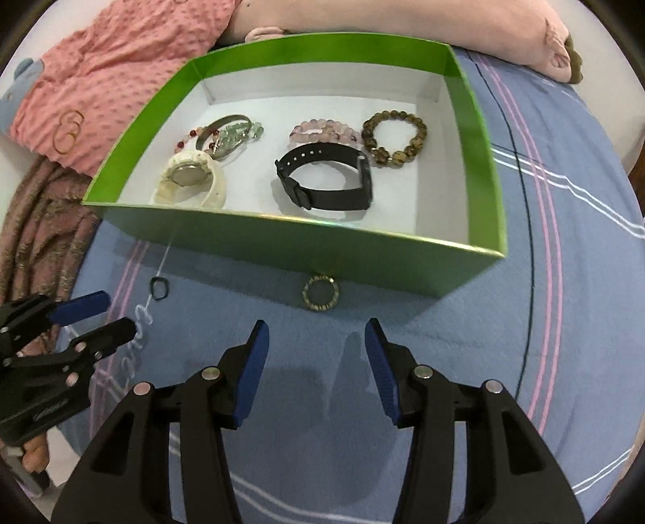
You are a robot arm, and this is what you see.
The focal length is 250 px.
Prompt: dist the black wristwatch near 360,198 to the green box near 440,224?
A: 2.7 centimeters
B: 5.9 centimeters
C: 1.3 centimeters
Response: B

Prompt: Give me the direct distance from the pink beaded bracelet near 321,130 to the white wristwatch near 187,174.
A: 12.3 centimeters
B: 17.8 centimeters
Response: A

